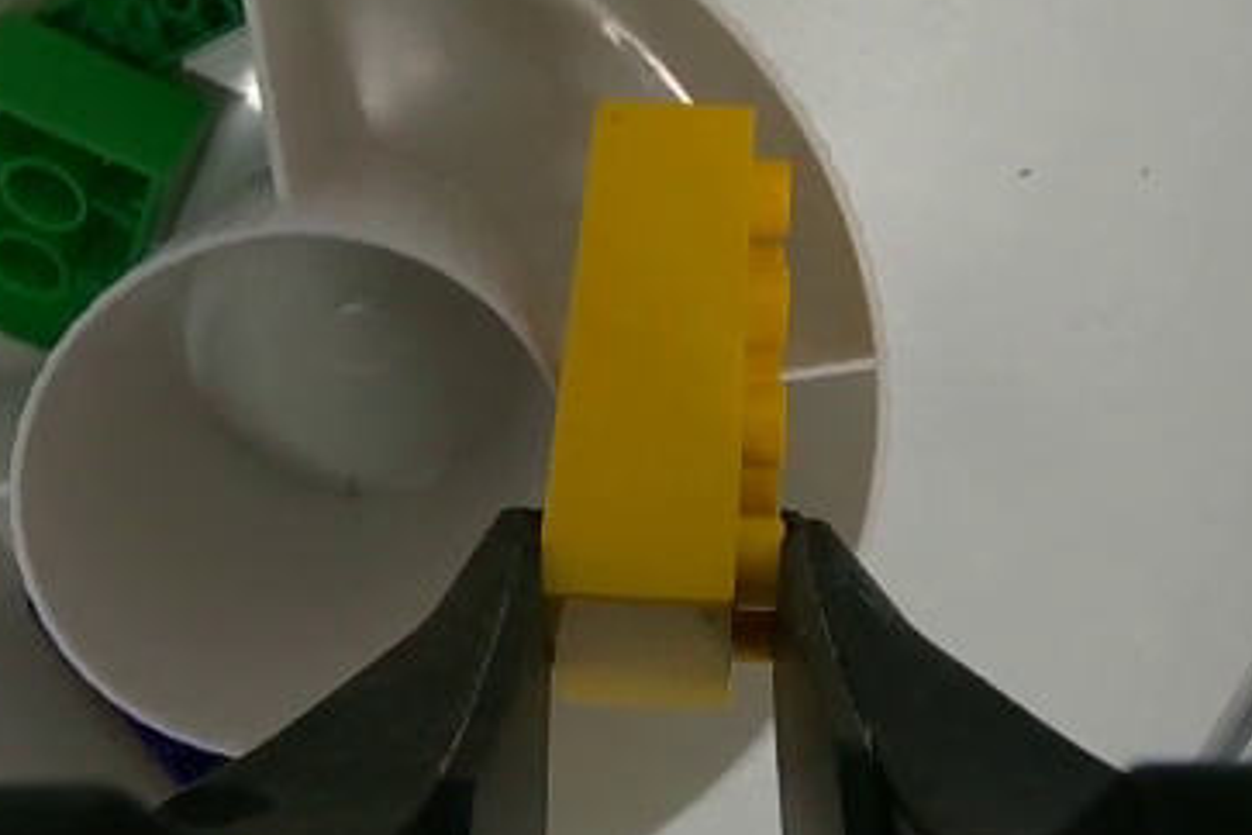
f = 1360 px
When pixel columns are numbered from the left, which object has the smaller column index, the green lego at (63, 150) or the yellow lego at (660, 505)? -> The green lego.
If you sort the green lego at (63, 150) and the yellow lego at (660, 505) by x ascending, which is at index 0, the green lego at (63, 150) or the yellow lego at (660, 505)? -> The green lego.
